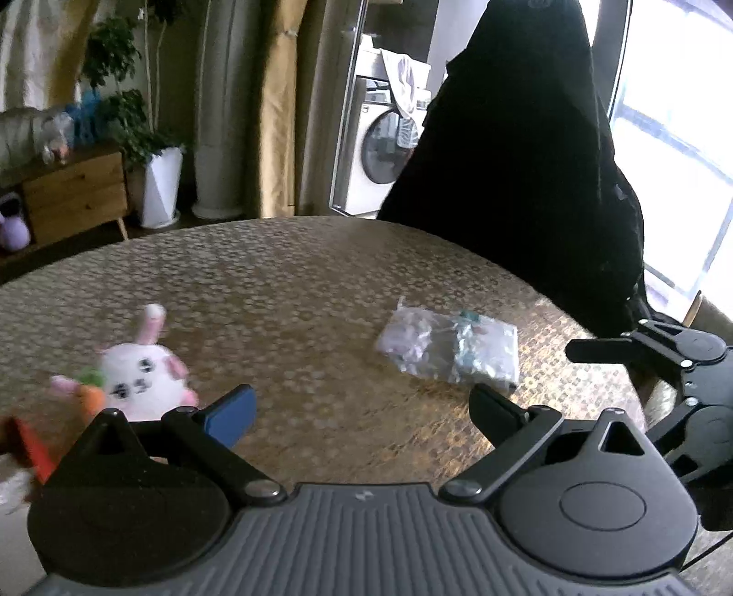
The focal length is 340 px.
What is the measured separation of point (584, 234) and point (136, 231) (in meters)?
1.786

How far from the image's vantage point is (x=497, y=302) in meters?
0.529

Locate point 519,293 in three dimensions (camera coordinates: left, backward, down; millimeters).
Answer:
(-275, -566, -21)

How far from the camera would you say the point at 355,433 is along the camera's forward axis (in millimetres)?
310

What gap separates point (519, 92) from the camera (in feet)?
1.986

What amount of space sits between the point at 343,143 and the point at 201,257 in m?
1.282

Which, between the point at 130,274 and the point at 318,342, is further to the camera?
the point at 130,274

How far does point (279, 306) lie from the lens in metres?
0.441

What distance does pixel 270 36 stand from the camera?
3.591 feet

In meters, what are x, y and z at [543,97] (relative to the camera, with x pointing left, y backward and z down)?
(-0.398, -0.583, -0.461)

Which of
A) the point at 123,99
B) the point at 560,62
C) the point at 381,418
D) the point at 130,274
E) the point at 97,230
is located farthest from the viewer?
the point at 97,230

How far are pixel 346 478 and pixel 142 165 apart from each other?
155.5 cm

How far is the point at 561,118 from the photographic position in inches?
22.97

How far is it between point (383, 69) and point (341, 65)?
14.07 inches

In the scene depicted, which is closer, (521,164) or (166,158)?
(521,164)

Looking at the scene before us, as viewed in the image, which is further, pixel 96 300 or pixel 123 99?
pixel 123 99

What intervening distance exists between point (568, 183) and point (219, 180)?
1520 mm

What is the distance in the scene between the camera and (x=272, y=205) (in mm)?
1577

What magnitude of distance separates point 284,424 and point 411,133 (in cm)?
202.5

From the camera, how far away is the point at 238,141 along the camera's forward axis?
143.7 centimetres

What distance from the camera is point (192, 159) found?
1516 millimetres

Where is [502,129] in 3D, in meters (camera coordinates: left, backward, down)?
(-0.310, -0.651, -0.393)

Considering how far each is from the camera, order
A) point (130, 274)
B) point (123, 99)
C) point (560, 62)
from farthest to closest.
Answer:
1. point (123, 99)
2. point (560, 62)
3. point (130, 274)
